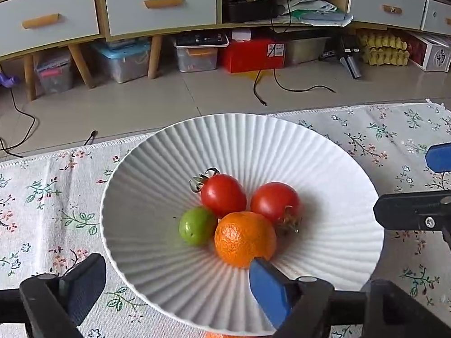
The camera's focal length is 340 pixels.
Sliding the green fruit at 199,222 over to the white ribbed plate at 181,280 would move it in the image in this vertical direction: down.
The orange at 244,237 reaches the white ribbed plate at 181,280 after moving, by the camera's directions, 1.6 inches to the left, 1.1 inches down and 0.1 inches back.
